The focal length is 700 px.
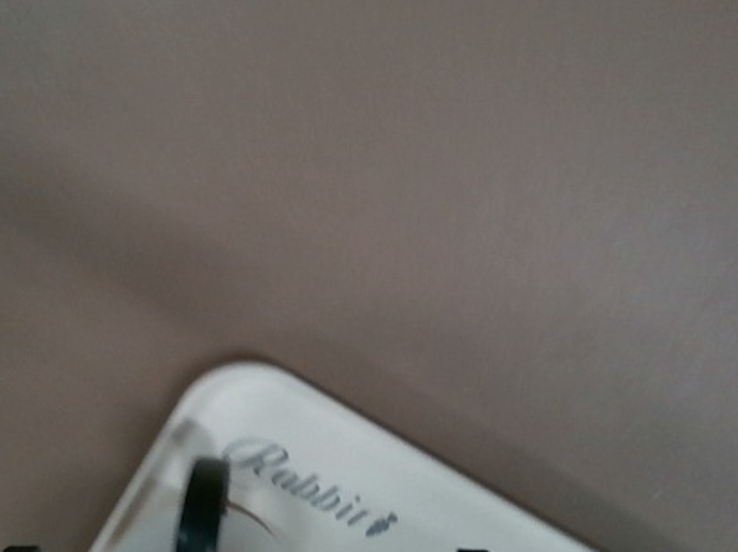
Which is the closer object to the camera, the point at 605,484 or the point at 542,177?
the point at 542,177

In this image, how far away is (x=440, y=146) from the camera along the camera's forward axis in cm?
29.7

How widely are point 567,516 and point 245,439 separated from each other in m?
0.157

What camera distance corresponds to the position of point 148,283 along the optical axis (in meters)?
0.294

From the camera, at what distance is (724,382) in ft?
1.080

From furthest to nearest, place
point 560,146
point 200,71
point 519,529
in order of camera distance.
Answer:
point 519,529 → point 560,146 → point 200,71

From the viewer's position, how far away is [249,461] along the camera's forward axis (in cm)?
31.1

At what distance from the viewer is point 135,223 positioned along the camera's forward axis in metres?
0.289

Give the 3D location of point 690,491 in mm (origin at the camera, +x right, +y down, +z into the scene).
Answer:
(150, 102, 338)

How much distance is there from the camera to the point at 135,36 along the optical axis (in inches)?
10.86

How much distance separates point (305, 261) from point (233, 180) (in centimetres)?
4.6

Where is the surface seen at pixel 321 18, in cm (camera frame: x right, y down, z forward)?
(-2.0, -10.1, 28.3)

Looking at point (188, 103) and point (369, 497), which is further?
point (369, 497)

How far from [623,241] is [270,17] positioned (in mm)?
175

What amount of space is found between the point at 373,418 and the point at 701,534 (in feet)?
0.557

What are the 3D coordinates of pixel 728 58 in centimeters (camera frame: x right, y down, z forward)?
(14.3, -8.7, 30.3)

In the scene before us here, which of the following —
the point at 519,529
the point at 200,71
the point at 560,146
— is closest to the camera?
the point at 200,71

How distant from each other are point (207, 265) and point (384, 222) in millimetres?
77

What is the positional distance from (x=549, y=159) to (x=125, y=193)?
17.7 centimetres

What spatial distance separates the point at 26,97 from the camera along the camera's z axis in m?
0.275

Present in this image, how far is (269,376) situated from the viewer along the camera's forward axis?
0.303 m

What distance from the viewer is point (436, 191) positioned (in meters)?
0.300

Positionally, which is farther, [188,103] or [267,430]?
[267,430]
